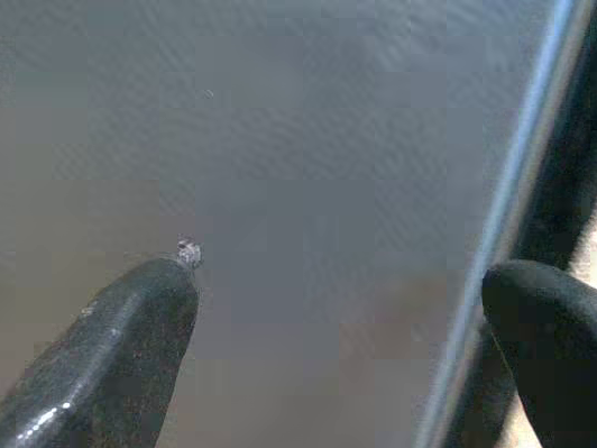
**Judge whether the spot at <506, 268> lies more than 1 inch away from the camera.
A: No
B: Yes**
B

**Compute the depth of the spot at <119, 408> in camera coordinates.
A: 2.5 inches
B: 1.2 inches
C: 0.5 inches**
A

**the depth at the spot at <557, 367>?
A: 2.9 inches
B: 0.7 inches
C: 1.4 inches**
A

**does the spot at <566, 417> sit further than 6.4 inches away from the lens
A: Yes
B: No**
B

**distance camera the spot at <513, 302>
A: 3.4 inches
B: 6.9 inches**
A

